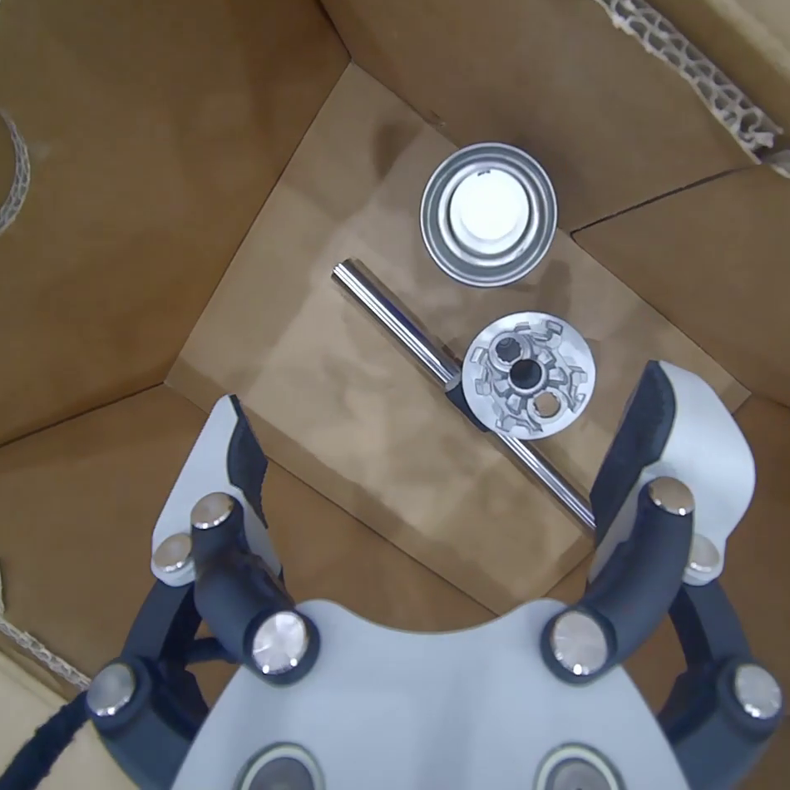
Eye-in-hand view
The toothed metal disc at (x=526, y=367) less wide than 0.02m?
No.
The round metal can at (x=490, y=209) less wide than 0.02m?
No.
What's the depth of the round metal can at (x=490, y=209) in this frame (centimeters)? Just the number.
11.8
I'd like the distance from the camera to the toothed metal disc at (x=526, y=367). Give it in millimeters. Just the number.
183
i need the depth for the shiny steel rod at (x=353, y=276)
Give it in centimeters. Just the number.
21.9
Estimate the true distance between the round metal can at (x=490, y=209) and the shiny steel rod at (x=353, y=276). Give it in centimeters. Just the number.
12.1
